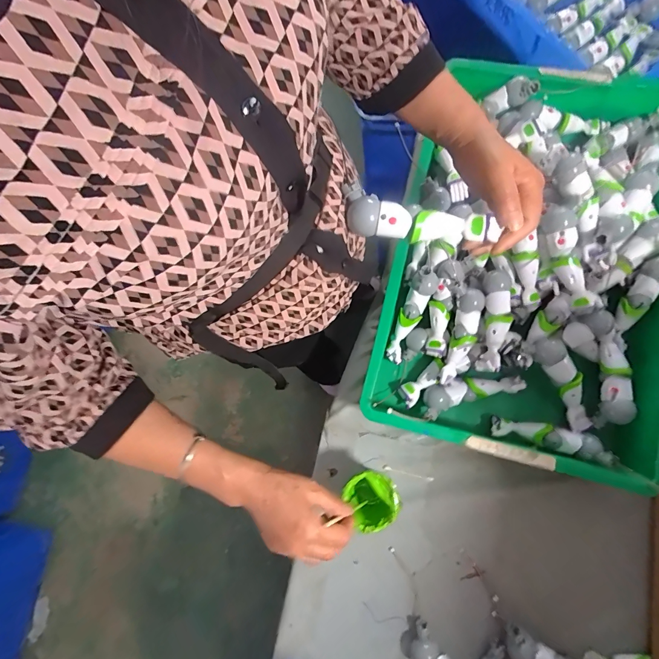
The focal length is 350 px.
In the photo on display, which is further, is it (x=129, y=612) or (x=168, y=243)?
(x=129, y=612)

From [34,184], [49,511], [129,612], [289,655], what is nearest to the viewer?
[34,184]

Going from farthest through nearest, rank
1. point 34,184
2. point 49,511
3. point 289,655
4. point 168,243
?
point 49,511 → point 289,655 → point 168,243 → point 34,184

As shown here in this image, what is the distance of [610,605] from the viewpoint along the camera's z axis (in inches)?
18.07

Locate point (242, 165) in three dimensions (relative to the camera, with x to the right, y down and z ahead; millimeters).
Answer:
(-49, -93, 199)

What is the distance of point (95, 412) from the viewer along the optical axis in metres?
0.335

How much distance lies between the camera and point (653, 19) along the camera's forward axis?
61.1 cm

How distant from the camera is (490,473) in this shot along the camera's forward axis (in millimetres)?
503

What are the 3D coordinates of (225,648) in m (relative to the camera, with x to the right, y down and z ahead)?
(-0.331, 1.013, 1.107)

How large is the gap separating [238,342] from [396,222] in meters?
0.202

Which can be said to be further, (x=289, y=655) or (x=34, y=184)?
(x=289, y=655)

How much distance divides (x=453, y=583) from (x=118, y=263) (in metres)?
0.576

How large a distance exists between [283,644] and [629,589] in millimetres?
473

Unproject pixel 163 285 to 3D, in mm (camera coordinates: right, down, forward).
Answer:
(-99, -27, 208)

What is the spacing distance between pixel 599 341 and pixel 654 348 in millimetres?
61

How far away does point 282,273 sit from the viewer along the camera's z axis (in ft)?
1.072

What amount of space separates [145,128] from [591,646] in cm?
73.1

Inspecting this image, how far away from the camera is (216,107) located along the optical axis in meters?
0.176

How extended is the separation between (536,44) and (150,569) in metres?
1.815

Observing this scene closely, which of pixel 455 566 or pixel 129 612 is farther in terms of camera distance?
pixel 129 612

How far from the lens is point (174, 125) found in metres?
0.169

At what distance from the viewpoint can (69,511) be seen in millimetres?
1362

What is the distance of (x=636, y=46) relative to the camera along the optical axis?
587 mm
